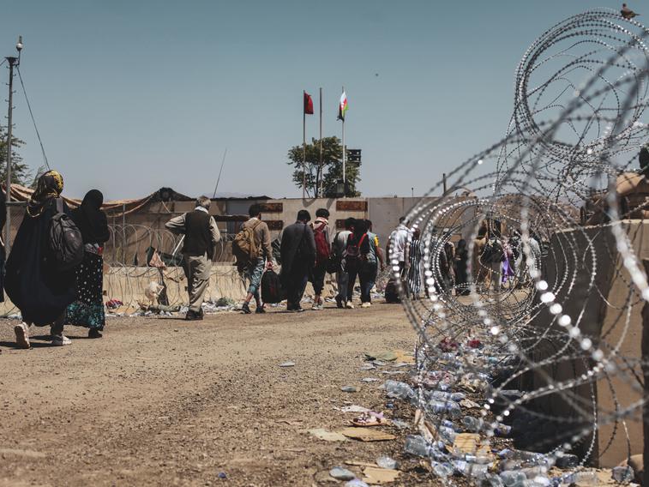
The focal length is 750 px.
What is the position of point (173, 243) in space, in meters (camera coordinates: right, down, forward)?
(-3.63, 0.01, 18.12)

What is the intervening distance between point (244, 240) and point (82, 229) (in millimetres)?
3728

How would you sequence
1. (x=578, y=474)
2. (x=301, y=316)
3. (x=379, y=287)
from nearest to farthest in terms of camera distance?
(x=578, y=474) < (x=301, y=316) < (x=379, y=287)

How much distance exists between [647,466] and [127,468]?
2.37 m

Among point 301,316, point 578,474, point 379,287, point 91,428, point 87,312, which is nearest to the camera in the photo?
point 578,474

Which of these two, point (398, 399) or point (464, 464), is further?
point (398, 399)

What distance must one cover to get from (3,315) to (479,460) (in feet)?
31.1

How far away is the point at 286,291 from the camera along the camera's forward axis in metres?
12.4

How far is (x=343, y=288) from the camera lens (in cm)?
1318

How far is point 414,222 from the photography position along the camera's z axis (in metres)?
3.43

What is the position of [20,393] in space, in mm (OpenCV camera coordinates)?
(-2097, 1038, 5221)

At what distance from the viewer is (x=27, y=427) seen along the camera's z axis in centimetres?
435

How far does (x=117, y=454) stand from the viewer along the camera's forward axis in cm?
382

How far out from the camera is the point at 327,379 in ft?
19.8

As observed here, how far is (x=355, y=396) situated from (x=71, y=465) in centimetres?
235

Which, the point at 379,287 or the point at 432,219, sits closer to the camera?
the point at 432,219

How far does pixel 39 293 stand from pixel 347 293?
6745 millimetres

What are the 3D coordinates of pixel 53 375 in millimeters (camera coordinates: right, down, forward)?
(-2126, 1034, 5937)

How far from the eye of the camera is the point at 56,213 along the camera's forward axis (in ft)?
25.2

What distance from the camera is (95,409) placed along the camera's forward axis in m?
4.83

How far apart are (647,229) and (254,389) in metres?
3.09

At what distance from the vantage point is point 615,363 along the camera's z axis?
3.29 metres

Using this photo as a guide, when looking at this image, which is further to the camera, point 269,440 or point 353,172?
point 353,172
